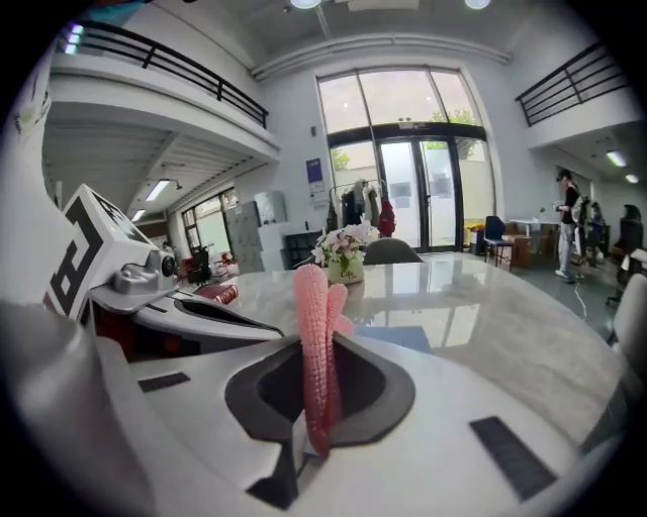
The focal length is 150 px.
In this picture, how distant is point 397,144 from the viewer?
2538 mm

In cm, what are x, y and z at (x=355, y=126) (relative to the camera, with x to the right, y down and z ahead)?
(60.2, -273.2, 257.4)

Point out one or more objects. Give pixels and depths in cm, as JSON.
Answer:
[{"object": "pink cloth", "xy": [311, 302], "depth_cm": 9.4}]

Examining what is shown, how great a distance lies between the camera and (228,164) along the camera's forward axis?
292.1 centimetres

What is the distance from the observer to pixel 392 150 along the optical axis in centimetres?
259.9

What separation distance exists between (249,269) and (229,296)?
326.0cm

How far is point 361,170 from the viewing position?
2.846 metres

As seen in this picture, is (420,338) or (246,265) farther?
(246,265)

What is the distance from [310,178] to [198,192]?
3.603 m

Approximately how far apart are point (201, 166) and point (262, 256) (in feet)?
8.401

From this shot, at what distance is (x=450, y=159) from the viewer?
2.285 metres

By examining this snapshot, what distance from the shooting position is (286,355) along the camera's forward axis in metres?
0.068

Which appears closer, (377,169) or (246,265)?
(377,169)

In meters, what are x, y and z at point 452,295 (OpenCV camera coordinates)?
(0.320, 0.097, 0.316)

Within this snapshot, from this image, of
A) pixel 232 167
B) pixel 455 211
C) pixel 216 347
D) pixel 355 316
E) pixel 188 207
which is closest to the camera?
pixel 216 347

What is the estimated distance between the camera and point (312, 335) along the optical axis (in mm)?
82

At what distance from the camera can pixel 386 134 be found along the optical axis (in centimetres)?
247.2

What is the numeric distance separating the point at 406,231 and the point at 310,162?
2436 millimetres
